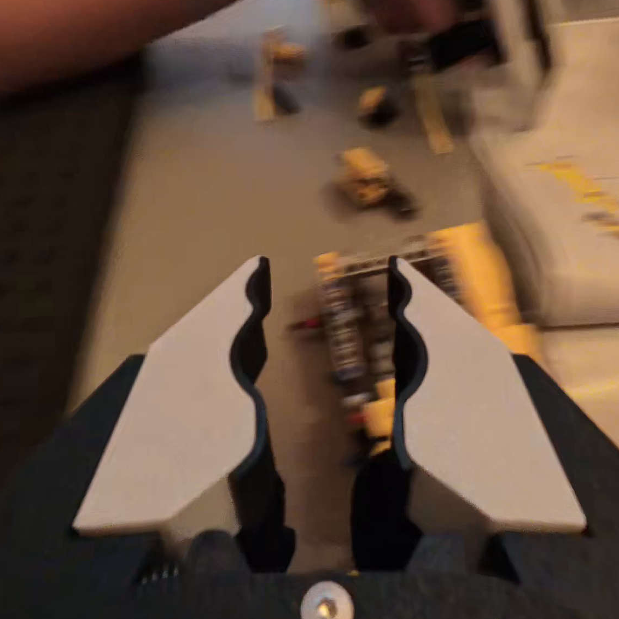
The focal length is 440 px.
Camera distance of the spot at [295, 208]?
Options: 1124 millimeters | 2143 millimeters | 309 millimeters | 589 millimeters
309 millimeters
dist the spot at [216, 369] to the spot at [423, 97]?
Options: 464 millimeters | 325 millimeters
325 millimeters
Kindly provide the distance between the spot at [29, 336] and the spot at [403, 304].
Options: 238 millimeters | 470 millimeters
238 millimeters
From the spot at [599, 159], how far is the spot at [295, 208]?
Options: 397 millimeters | 217 millimeters | 1339 millimeters | 729 millimeters
217 millimeters
What depth does the camera see the spot at [423, 97] at?
Options: 339 millimeters | 609 millimeters | 1095 millimeters
339 millimeters
At what distance from the camera does the spot at [599, 159] appear?
Options: 187 millimeters | 296 millimeters
296 millimeters
